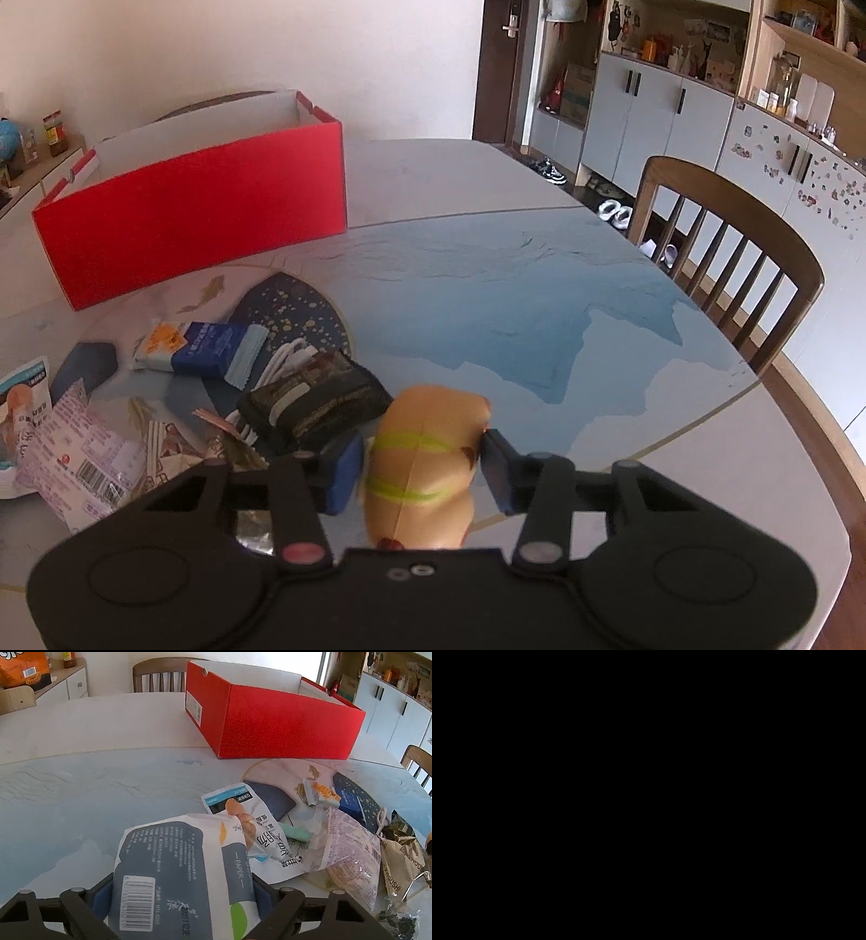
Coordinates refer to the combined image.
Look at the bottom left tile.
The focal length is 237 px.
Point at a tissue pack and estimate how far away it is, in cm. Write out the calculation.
Position in the image: (182, 881)
Endpoints: (112, 880), (253, 881)
Size in pixels = sqrt((253 - 112)^2 + (881 - 880)^2) = 141 px
Real size: about 8.0 cm
Distance = focal length * real size / size in pixels = 237 * 8.0 / 141 = 13.4 cm
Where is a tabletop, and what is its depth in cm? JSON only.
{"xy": [65, 812], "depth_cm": 23.5}
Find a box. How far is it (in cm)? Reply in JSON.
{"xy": [279, 727], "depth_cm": 29.2}
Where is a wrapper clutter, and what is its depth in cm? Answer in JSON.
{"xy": [342, 849], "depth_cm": 15.8}
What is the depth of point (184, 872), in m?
0.130
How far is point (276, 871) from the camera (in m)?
0.180
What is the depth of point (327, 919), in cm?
6.7
